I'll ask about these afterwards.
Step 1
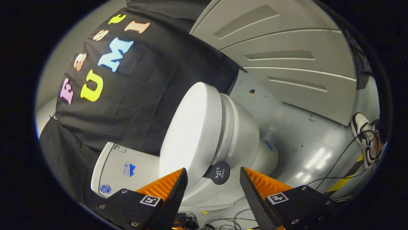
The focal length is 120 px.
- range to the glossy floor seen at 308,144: 34.8 centimeters
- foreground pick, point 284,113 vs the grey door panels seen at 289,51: The grey door panels seen at 289,51
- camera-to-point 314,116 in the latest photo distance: 36.3 centimeters
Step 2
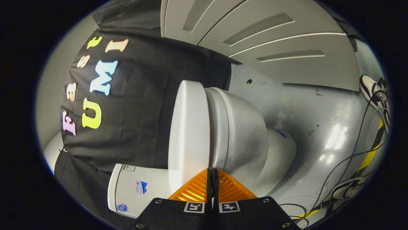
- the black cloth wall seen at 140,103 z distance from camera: 91.9 centimeters
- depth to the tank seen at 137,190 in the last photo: 32.0 centimeters
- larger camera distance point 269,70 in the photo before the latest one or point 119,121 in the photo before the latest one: Point 119,121 in the photo before the latest one
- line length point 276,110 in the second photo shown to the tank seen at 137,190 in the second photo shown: 71.6 centimeters
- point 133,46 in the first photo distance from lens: 78.7 centimeters
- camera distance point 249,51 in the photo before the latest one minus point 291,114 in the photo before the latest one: -21.9 centimeters
